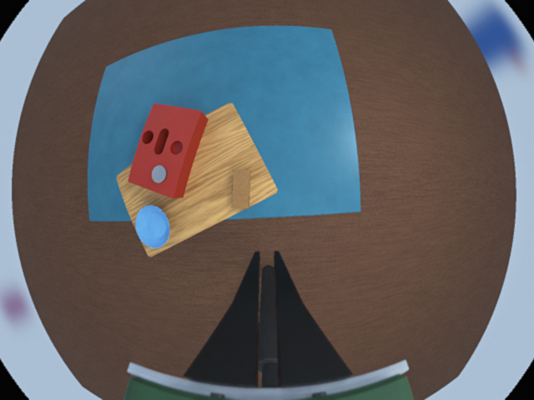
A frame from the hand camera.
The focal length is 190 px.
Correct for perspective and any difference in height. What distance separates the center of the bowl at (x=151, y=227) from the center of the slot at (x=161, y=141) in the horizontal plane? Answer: 203 millimetres
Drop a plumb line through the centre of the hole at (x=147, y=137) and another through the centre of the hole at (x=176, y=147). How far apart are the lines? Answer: 88 millimetres
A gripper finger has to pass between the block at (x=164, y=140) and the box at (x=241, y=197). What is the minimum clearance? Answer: 102 millimetres
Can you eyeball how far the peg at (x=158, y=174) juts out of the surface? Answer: 6 millimetres
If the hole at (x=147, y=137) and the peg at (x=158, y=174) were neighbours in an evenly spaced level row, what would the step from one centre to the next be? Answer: 99 millimetres
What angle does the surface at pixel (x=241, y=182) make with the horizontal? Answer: 0 deg
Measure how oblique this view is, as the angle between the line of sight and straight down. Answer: 2 deg
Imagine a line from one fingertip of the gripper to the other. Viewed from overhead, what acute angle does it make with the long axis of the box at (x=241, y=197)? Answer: 87 deg
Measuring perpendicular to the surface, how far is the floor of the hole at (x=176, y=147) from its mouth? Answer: 14 millimetres
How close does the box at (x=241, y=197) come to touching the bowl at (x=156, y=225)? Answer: 155 millimetres
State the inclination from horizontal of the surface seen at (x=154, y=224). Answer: 0 deg
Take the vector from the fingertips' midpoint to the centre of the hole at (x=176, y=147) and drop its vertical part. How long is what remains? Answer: 240 millimetres
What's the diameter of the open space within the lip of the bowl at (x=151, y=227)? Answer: 104 millimetres
